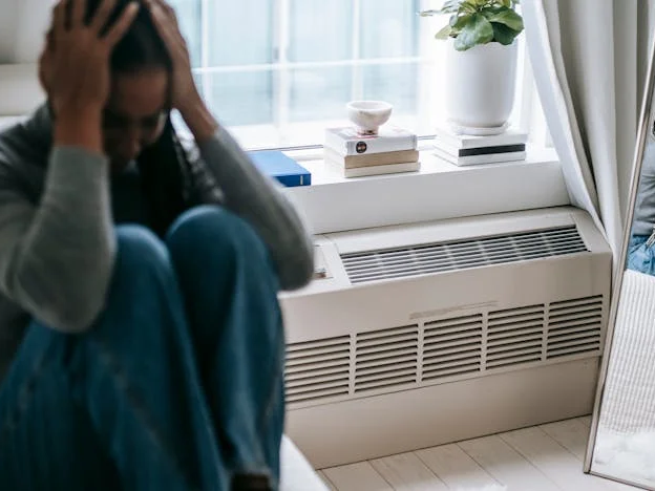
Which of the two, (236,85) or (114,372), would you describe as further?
(236,85)

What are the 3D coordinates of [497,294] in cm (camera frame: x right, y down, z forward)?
(40, 12, 260)

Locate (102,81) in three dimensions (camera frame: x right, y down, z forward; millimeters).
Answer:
(-232, -169, 1137)

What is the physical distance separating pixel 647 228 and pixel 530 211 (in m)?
0.41

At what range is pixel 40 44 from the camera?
2298 mm

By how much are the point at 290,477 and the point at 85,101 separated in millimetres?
796

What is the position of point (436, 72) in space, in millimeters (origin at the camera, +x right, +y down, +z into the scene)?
(296, -471, 2983)

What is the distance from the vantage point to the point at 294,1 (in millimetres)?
2747

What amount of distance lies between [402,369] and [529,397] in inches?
15.6

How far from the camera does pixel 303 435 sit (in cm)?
251

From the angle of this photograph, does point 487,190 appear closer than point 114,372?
No

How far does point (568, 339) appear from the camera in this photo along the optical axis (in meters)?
2.73

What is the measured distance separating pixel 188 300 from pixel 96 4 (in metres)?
0.33

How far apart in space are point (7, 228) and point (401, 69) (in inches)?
76.2

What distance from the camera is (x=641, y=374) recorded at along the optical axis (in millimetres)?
2480

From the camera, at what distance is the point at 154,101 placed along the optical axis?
3.92 ft

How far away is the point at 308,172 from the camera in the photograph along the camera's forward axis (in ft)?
8.02

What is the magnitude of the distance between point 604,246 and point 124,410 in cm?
180

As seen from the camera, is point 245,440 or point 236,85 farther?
point 236,85

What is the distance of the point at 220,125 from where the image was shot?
1312 mm

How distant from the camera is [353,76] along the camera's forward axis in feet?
9.53
